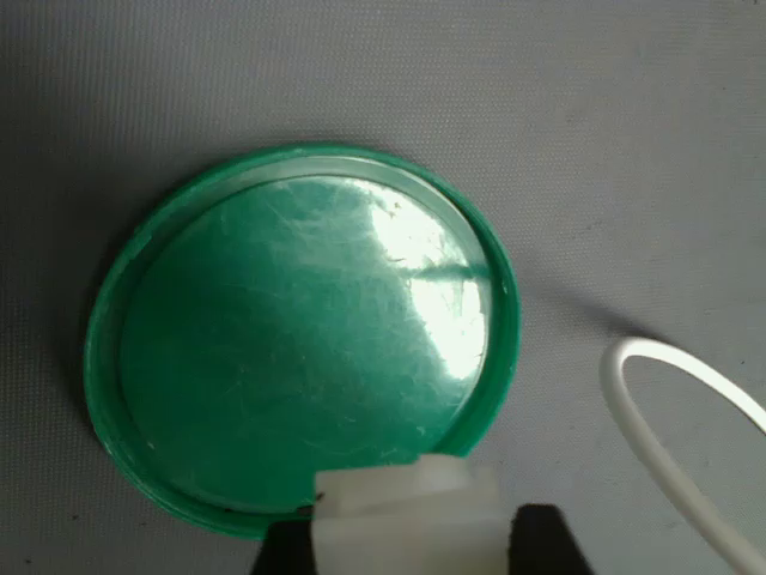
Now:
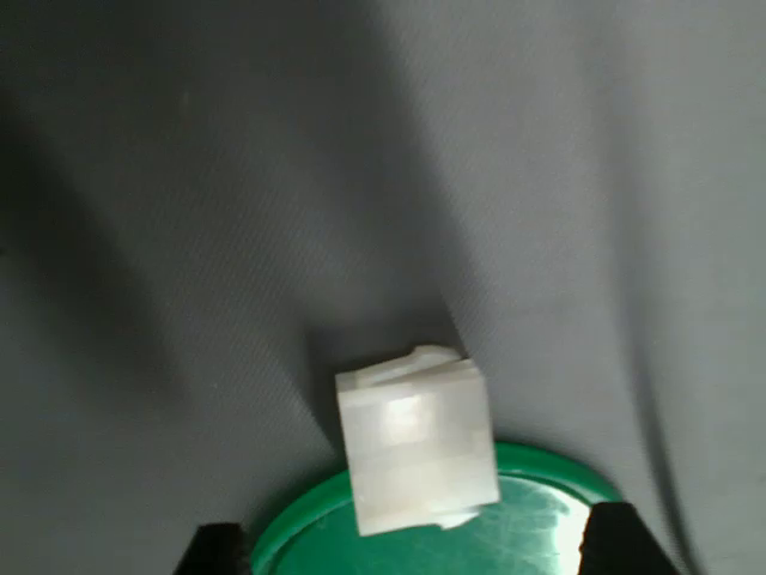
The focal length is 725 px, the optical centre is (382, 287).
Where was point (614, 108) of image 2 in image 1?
out of view
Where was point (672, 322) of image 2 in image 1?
out of view
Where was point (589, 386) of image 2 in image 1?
[378, 73]
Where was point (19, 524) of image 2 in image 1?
out of view
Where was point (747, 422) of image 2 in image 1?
[549, 74]
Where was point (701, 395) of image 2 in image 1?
[491, 55]
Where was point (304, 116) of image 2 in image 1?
out of view
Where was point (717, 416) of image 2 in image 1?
[517, 75]
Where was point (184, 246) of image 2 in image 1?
out of view
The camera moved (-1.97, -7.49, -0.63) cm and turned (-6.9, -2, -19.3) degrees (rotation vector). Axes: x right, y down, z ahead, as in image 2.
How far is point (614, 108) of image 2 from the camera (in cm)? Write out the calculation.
Match in image 1: out of view, so can't triangulate
Depth ≈ 11.6 cm
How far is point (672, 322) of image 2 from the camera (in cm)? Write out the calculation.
Match in image 1: out of view, so can't triangulate
Depth ≈ 13.7 cm
